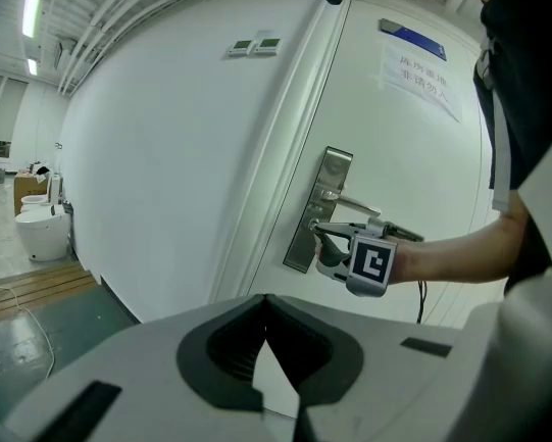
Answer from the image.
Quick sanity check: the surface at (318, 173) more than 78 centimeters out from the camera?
no

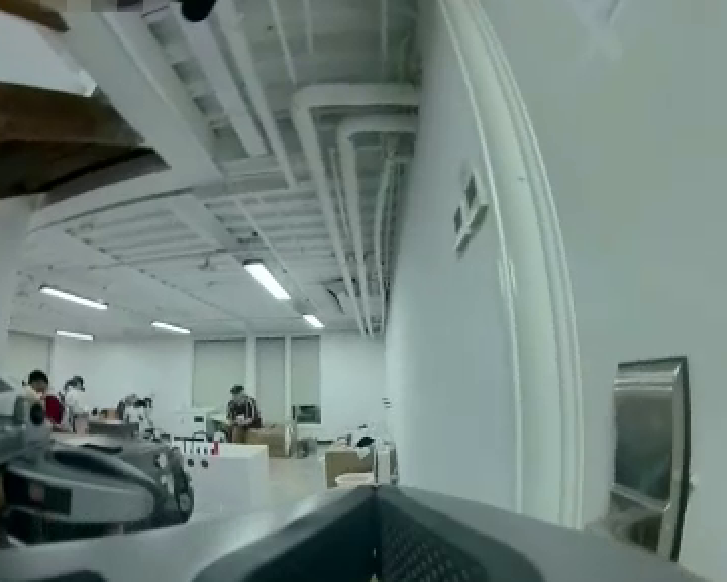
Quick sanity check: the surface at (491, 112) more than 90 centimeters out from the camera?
no

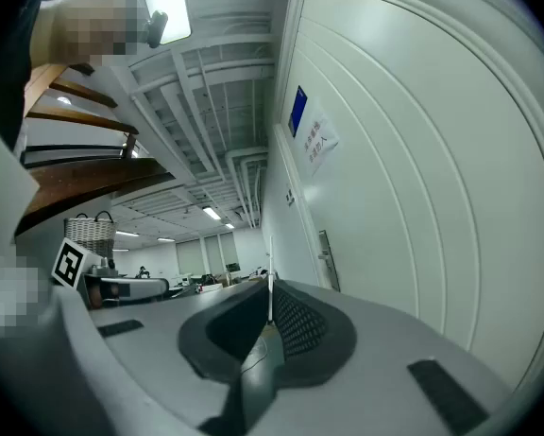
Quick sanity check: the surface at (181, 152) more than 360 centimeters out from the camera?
no

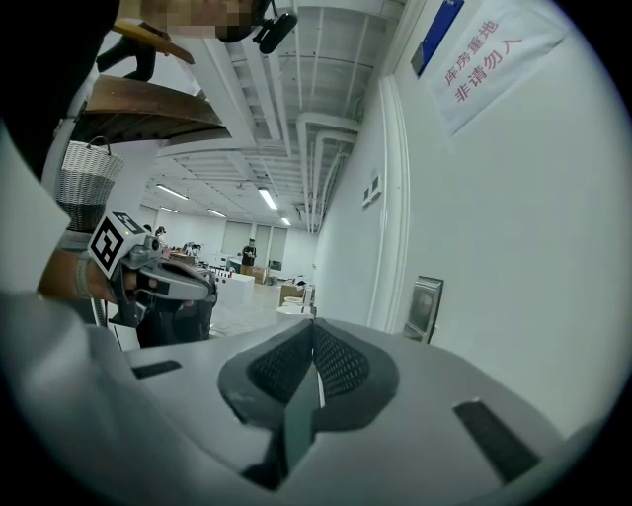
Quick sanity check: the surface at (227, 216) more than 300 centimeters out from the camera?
yes

